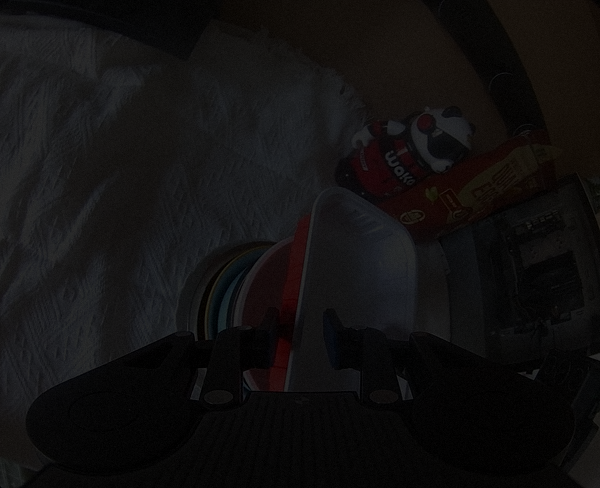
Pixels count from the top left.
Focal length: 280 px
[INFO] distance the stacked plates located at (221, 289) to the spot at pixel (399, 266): 5.6 inches
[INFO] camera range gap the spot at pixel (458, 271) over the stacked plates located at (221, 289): 13.6 inches
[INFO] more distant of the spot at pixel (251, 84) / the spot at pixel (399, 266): The spot at pixel (251, 84)
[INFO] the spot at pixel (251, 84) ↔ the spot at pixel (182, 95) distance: 4.3 inches
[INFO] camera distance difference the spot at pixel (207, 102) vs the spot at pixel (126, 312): 3.1 inches
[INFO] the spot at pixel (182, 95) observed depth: 10.9 inches
